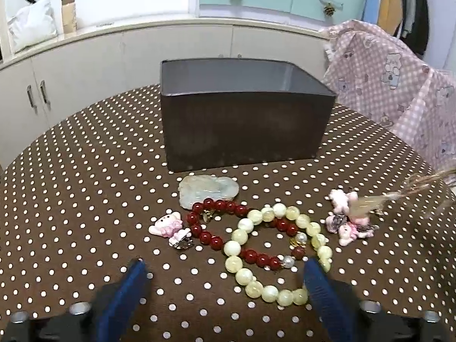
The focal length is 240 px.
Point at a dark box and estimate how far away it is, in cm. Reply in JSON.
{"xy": [227, 111], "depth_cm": 15.7}
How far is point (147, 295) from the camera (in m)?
0.12
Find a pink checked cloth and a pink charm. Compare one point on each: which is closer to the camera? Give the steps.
Pink checked cloth: pixel (377, 77), depth ≈ 62.3 cm
Pink charm: pixel (170, 223), depth ≈ 14.6 cm
Compare the depths: 14.6 < 62.3
Answer: pink charm
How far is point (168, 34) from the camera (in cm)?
63.1
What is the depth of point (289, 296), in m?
0.12
